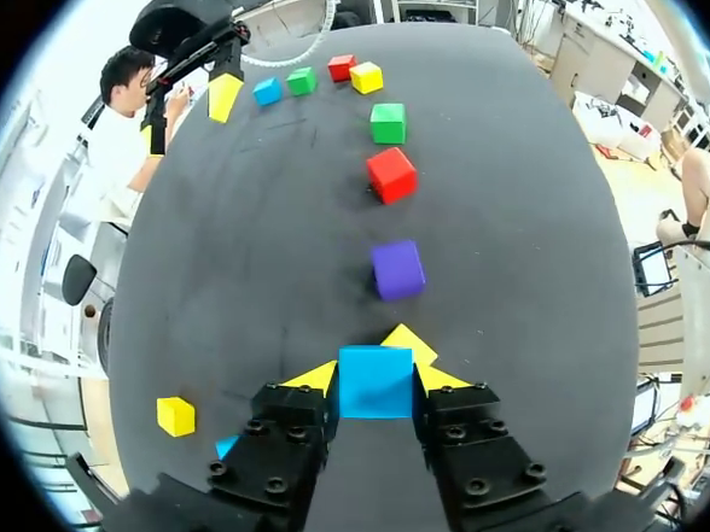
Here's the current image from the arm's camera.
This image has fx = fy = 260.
- sensor-to-red cube seen at <391, 174> distance: 18.6 cm
- depth reading for the green cube seen at <386, 122>: 20.8 cm
- viewer distance to the purple cube seen at <396, 269>: 16.2 cm
- depth reading for the surface at <364, 206>: 21.6 cm
- distance the red cube seen at <391, 174> to the purple cube seen at <396, 269>: 7.7 cm
- the surface at <204, 274> vs the surface at <546, 179> nearer: The surface at <546, 179>
